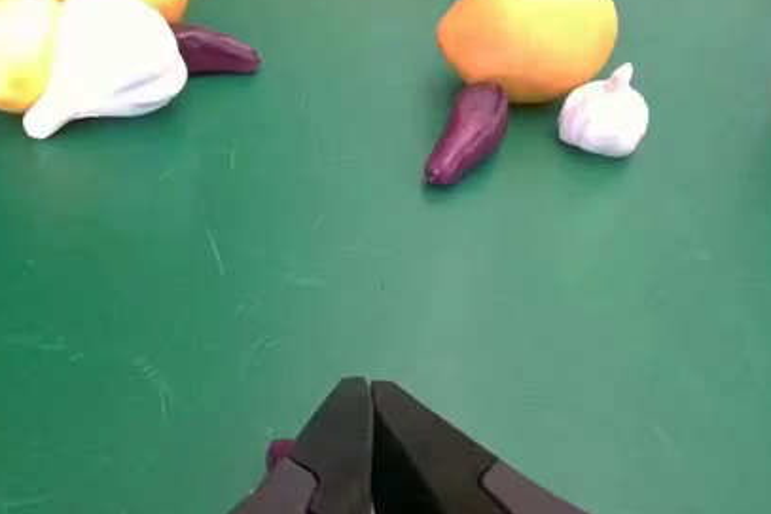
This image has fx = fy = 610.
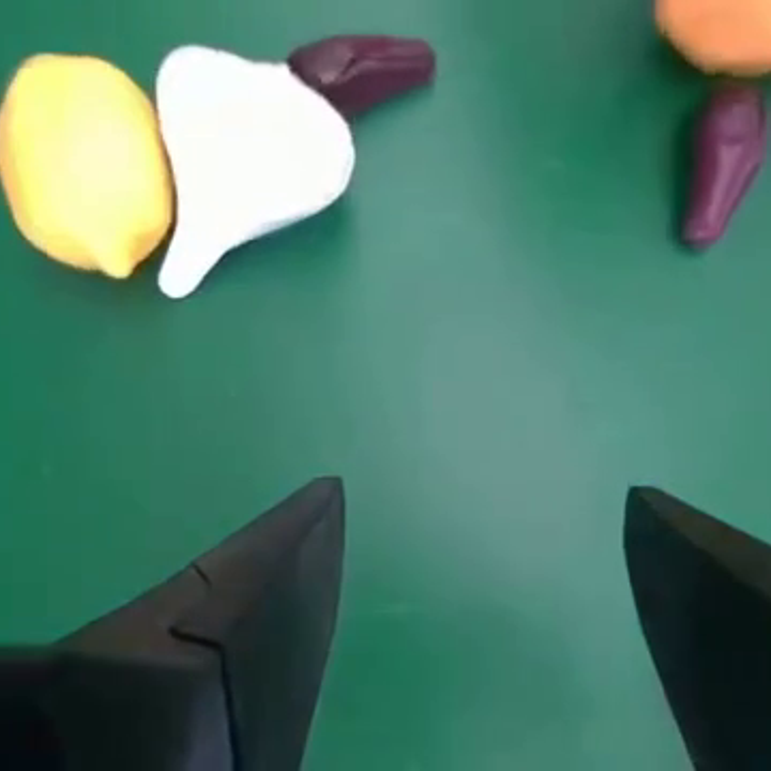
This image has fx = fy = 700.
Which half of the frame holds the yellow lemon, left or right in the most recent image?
left

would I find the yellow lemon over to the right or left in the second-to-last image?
left

